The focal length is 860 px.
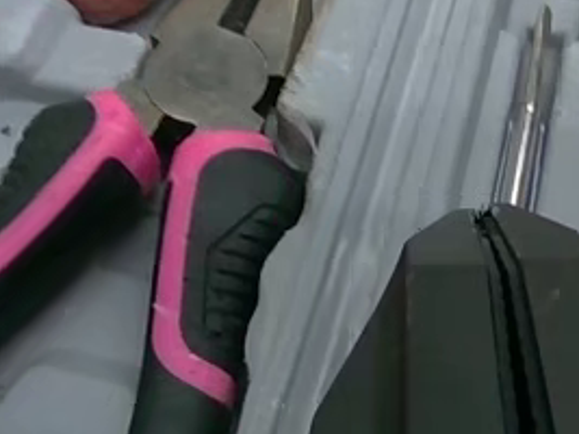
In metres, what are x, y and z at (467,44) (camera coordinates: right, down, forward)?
(0.031, -0.030, 0.144)

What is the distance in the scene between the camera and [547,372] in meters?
0.06

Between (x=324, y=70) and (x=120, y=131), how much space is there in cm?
3.6

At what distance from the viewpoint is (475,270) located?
0.250 feet

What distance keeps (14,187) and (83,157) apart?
0.036ft

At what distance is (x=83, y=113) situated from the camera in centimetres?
14.1

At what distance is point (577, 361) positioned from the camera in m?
0.06

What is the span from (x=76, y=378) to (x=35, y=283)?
0.02 meters

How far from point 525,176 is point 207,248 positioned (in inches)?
1.99

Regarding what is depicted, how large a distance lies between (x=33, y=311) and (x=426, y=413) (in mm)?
88

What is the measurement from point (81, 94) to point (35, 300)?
0.04m

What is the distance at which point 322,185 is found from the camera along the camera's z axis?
135 millimetres

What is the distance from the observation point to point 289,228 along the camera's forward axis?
0.434 ft

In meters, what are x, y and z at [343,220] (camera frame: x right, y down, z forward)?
(0.009, 0.000, 0.131)

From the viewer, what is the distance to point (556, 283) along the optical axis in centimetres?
7.2

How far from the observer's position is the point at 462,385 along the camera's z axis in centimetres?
6.4

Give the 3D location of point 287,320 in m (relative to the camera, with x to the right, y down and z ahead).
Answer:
(0.000, 0.015, 0.125)

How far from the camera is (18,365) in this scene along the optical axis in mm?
132
